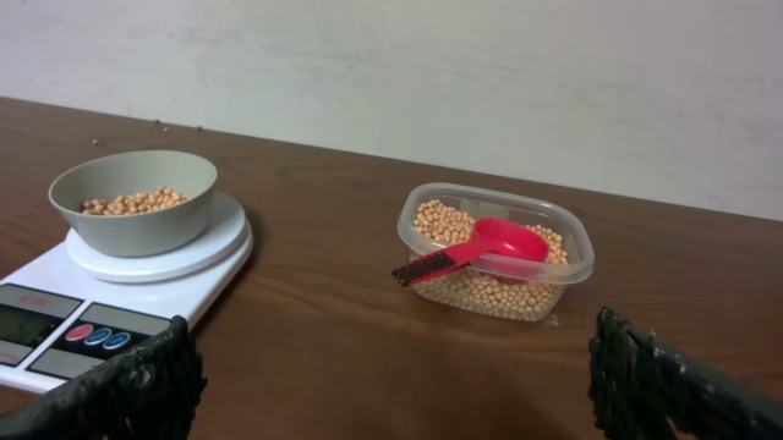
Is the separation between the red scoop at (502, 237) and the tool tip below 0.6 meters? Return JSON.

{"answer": true}

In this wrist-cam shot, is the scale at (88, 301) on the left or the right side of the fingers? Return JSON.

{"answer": "left"}

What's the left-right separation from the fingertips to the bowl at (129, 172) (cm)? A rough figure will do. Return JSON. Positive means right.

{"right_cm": -24}

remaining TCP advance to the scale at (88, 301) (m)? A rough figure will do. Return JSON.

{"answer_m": 0.17}

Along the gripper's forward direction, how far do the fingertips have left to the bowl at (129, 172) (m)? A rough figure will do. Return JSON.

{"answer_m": 0.27}

